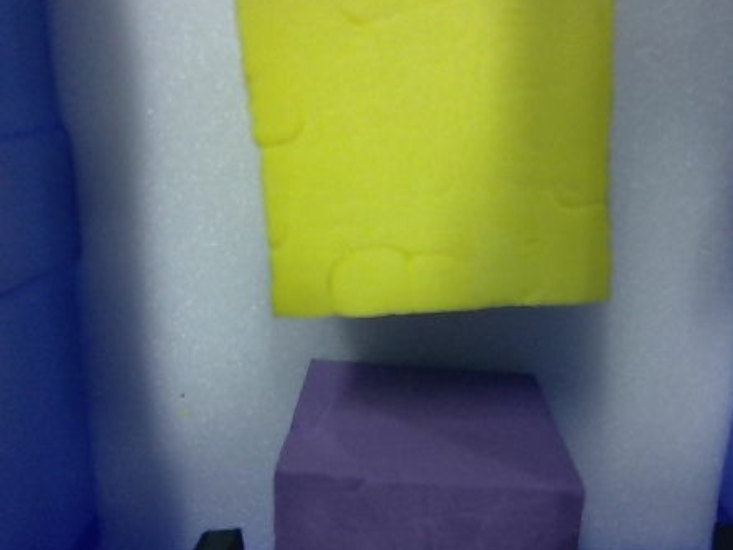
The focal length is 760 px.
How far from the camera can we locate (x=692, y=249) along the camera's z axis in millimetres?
188

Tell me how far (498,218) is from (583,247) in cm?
1.6

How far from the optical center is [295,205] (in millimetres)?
131

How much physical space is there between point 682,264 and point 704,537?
7.9 cm

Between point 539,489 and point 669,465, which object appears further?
point 669,465

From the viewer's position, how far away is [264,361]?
7.93 inches

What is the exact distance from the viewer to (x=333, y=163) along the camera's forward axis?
129mm

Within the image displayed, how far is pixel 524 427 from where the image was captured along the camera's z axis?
169mm

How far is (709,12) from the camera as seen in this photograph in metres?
0.174

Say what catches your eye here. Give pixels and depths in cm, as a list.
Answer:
- purple block [427,516]: 14.7 cm
- yellow block [434,129]: 12.6 cm

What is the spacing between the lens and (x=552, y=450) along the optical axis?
158mm

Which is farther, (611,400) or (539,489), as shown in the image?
(611,400)

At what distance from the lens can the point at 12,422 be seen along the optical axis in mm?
174

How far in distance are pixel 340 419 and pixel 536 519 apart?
48 millimetres

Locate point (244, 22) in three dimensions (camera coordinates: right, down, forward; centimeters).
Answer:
(-1.9, -4.1, 12.4)

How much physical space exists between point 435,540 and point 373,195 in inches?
2.72

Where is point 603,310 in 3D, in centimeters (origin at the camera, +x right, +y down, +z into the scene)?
(6.1, 0.9, 19.3)

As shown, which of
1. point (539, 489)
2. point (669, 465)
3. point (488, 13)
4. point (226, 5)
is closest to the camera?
point (488, 13)
